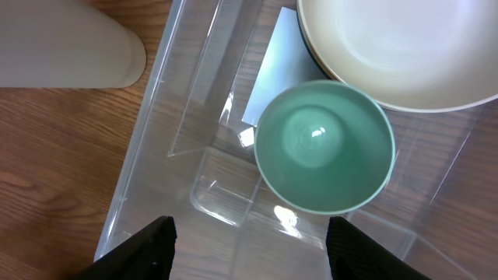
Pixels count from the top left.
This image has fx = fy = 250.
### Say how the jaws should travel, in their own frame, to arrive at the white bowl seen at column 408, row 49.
right: 136 millimeters, up: 52 millimeters, forward: 153 millimeters

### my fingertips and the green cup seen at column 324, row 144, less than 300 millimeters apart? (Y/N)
Y

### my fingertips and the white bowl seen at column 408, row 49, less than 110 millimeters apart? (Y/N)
N

